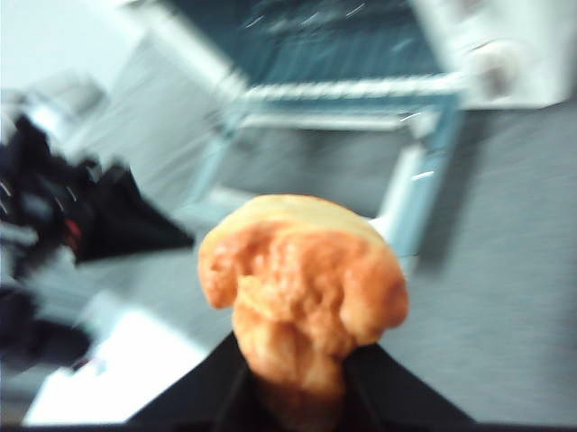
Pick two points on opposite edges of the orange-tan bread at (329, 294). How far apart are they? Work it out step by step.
Real size ≈ 3.6 cm
Endpoints: (238, 343), (397, 259)
Size in pixels = √((397 - 238)² + (343 - 259)²) = 180 px
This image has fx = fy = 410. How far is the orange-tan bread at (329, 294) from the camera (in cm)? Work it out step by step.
Depth = focal length · real size / size in pixels = 410 · 3.6 / 180 = 8.2 cm
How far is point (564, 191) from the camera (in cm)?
29.3
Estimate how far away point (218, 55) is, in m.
0.464
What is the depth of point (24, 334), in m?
0.448
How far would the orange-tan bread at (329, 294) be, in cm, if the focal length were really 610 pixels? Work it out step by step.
Depth = focal length · real size / size in pixels = 610 · 3.6 / 180 = 12.2 cm
